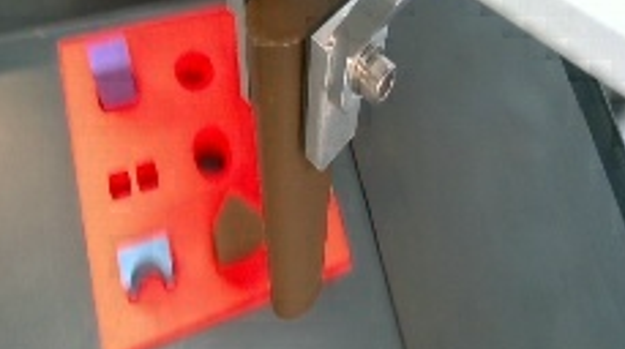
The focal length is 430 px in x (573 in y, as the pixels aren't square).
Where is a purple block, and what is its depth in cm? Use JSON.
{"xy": [110, 61], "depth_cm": 35.8}
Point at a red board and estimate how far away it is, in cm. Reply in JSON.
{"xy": [146, 167], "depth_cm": 39.9}
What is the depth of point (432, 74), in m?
0.43
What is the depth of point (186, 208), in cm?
39.1
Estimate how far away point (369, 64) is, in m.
0.11
